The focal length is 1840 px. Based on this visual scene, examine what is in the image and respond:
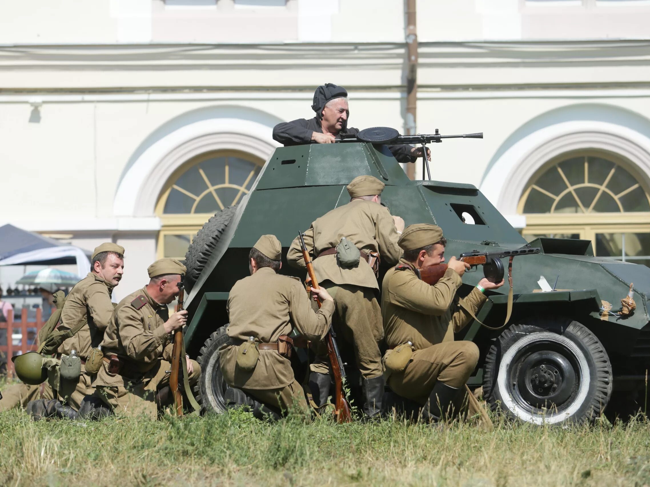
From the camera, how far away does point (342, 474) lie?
9641 mm

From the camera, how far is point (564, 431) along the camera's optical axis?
11762 mm

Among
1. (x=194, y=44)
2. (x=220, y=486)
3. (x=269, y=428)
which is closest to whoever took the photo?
(x=220, y=486)

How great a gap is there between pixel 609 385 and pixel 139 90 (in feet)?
49.2

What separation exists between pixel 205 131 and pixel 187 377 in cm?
1313

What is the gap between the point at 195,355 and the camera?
1493 centimetres

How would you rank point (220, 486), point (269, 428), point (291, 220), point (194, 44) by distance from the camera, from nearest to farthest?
point (220, 486) → point (269, 428) → point (291, 220) → point (194, 44)

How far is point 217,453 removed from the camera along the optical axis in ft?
34.4

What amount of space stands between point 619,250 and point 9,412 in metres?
14.5

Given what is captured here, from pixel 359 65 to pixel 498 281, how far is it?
14.5m

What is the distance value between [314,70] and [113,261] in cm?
1245

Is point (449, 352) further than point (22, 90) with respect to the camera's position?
No

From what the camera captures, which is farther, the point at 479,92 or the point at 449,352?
the point at 479,92

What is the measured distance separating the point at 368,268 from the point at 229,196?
1422cm

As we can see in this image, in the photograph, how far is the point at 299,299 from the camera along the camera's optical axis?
12117mm

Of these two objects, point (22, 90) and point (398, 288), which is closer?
point (398, 288)

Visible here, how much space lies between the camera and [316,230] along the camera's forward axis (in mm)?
13289

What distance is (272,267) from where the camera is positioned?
1252 cm

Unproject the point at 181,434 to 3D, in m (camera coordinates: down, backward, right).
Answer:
(1.16, -11.19, -0.87)

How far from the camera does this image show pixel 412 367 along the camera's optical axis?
1196cm

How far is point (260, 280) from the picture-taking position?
12249mm

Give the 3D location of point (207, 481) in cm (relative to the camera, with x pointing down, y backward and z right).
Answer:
(127, -983, -63)

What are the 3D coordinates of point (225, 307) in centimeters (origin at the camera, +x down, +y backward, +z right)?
(50, -1443, -78)
